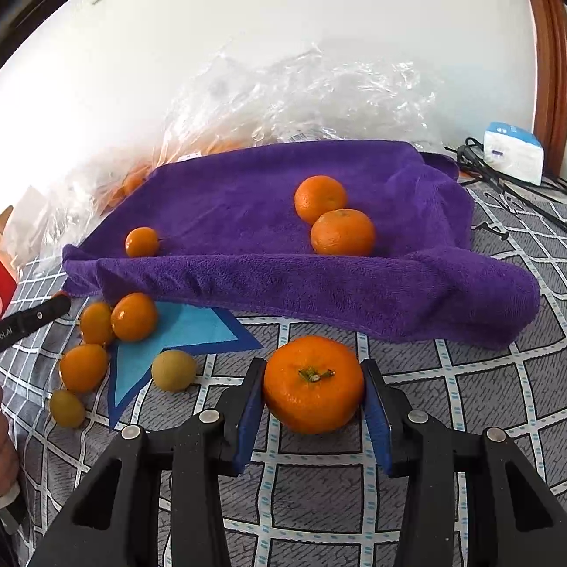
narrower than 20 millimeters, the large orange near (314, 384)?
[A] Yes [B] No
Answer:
[B]
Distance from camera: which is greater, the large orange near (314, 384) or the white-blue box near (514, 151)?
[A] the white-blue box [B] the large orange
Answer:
[A]
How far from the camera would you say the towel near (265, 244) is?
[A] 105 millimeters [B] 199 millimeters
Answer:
[B]
